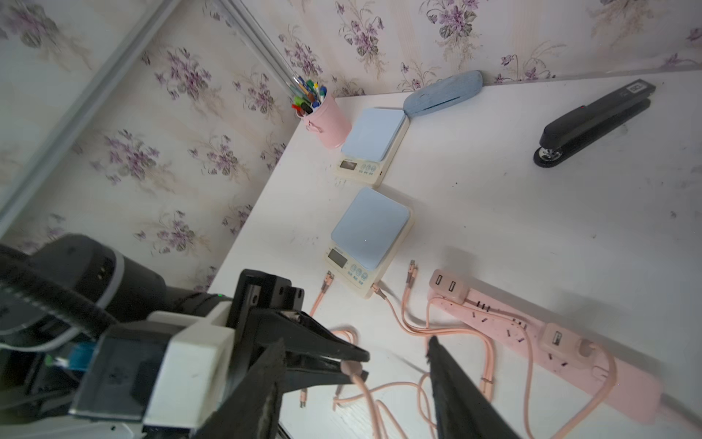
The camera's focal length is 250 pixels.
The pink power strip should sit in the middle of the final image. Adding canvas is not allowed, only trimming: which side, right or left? left
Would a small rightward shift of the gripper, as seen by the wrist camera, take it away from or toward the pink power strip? toward
